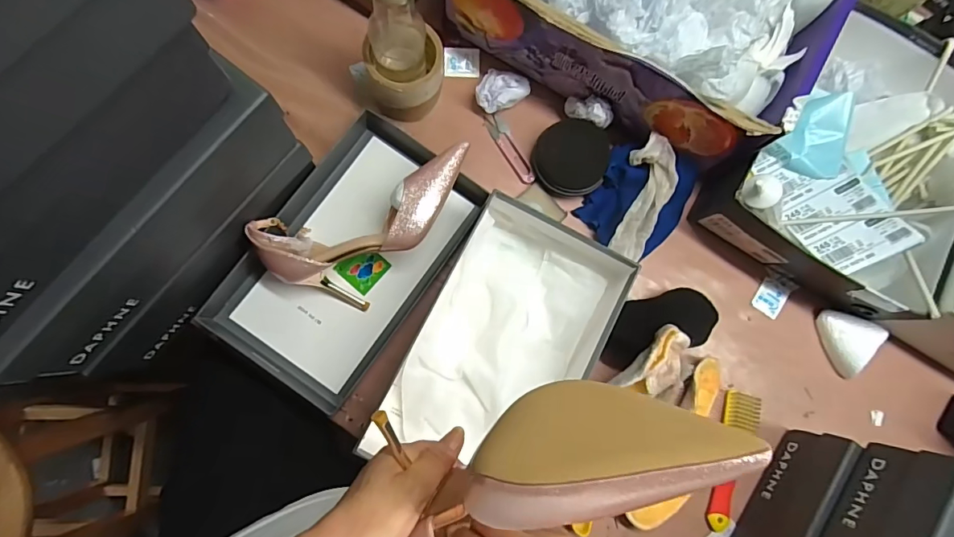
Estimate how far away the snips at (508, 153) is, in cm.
59.6
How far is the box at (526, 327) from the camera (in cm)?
52.3
